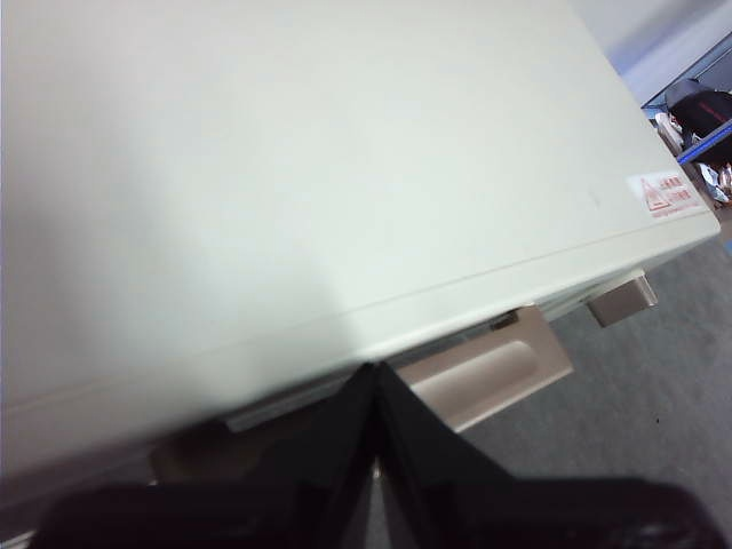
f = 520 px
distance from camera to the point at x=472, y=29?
218 millimetres
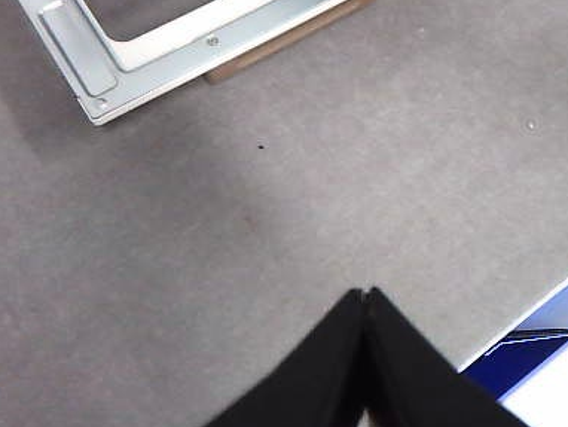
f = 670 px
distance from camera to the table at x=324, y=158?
437 millimetres
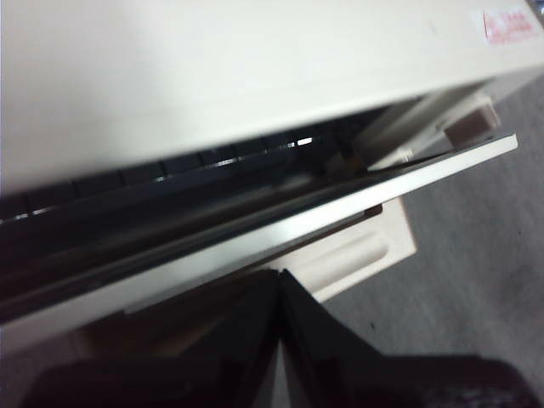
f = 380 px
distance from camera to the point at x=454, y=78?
170 millimetres
